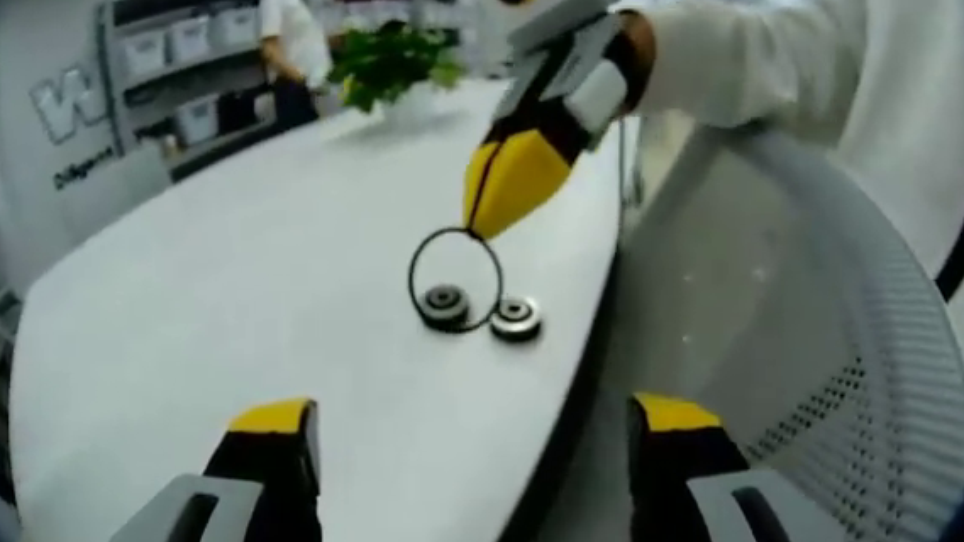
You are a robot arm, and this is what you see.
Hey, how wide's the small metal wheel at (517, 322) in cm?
3.8
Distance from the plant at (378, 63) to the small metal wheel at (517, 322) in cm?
78.4
